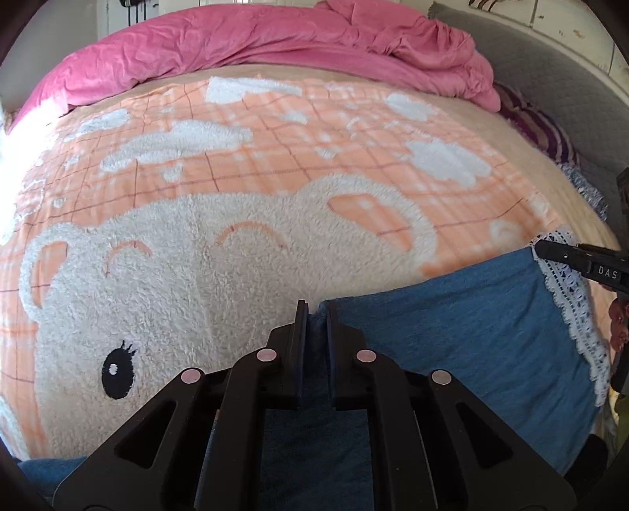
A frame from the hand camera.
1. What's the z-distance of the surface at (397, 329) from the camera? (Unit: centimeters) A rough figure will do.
12
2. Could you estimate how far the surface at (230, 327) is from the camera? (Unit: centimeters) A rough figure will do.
12
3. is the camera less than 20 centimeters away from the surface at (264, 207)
Yes.
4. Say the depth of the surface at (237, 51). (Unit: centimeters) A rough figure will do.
42
